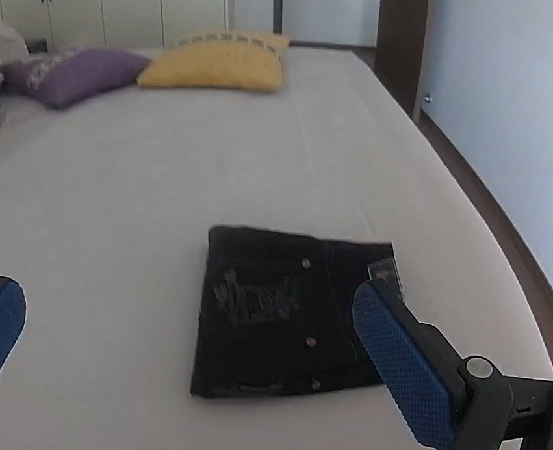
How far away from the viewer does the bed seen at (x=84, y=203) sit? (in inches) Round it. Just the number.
26
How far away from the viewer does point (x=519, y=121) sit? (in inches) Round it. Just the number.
57
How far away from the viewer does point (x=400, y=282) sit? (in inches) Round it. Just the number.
22
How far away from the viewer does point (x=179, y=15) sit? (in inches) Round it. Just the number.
84
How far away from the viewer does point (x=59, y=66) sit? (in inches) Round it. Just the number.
41
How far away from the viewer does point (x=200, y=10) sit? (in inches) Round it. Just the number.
84
